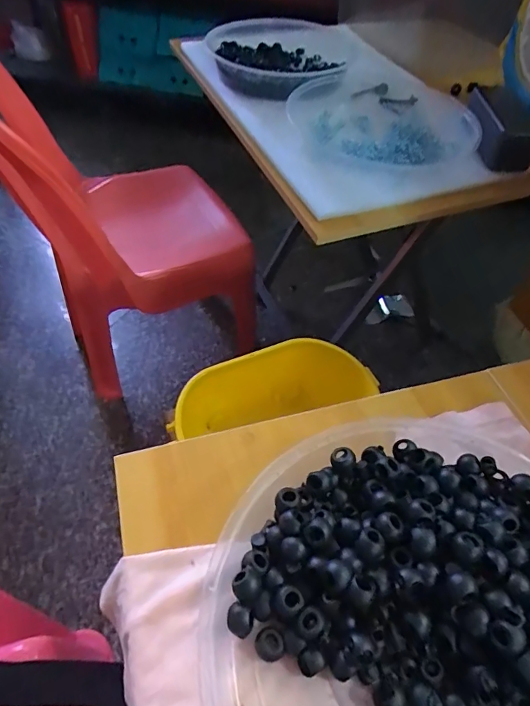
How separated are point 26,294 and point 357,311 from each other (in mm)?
771

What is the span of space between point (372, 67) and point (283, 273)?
21.44 inches

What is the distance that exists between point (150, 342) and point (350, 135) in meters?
0.646

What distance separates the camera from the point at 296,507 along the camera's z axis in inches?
10.65

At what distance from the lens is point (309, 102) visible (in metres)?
0.611

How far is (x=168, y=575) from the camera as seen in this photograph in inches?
10.56

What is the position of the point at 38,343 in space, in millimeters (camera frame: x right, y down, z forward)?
(-505, -22, 1028)

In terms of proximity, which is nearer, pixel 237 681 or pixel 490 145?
pixel 237 681

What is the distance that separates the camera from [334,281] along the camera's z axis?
122.1 centimetres

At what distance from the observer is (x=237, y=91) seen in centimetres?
68.0

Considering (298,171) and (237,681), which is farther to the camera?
(298,171)

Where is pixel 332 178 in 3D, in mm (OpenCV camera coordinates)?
(88, -228, 601)

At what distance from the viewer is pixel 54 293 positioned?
4.188 ft

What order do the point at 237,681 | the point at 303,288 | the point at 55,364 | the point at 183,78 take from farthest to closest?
the point at 183,78 → the point at 303,288 → the point at 55,364 → the point at 237,681

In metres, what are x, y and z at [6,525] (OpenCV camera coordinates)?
(-0.445, 0.298, 0.795)

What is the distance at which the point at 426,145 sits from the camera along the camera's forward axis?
579 mm

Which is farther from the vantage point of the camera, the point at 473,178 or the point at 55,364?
the point at 55,364

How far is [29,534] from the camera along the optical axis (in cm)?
78.4

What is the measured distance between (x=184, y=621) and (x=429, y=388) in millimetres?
241

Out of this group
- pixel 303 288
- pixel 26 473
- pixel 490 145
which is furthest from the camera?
pixel 303 288

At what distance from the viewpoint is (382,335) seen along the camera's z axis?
1187 millimetres

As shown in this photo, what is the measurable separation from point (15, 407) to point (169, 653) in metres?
0.836

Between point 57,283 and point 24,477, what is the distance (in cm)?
60.3
